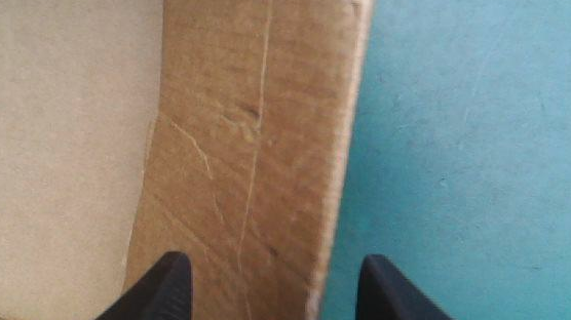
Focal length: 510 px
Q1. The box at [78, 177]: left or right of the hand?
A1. Left for the box at [78, 177].

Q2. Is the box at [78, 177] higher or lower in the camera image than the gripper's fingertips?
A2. The box at [78, 177] is higher in the camera image.

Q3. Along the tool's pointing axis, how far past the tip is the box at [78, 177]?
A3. About 95 mm, forward only.

